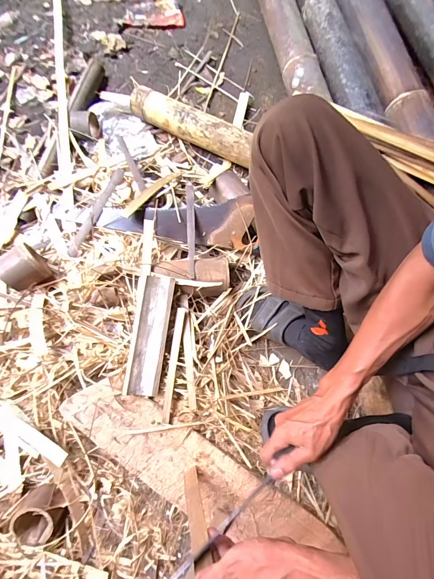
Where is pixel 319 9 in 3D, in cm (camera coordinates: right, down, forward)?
(26.1, -70.6, 75.1)

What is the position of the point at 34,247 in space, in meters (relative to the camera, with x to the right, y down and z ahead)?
(-0.422, -0.097, 0.705)

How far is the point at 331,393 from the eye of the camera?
1.280ft

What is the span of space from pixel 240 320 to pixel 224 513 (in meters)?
0.35

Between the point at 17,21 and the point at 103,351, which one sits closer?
the point at 103,351

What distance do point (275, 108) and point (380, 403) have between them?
1.763 feet

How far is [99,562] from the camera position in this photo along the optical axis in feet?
1.72

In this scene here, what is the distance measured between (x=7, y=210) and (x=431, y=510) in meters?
0.87

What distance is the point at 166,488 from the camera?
1.705ft

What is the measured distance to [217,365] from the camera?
592 mm

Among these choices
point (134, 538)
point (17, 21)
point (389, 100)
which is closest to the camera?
point (134, 538)

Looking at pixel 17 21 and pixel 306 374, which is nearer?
pixel 306 374

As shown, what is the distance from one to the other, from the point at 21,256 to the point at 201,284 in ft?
1.20

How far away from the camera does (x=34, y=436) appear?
563mm

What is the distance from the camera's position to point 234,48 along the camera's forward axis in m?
0.92

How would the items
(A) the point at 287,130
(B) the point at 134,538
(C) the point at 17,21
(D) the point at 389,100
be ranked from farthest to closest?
(C) the point at 17,21 > (D) the point at 389,100 > (B) the point at 134,538 > (A) the point at 287,130

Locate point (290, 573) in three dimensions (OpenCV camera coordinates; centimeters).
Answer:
(7.4, 28.5, 28.2)

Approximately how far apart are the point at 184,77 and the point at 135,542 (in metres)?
1.13

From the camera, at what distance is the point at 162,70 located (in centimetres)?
88.5

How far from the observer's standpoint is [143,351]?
56.7 centimetres

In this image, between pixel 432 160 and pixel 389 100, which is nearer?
pixel 432 160

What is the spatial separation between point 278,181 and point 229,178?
0.34m

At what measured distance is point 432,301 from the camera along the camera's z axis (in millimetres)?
338
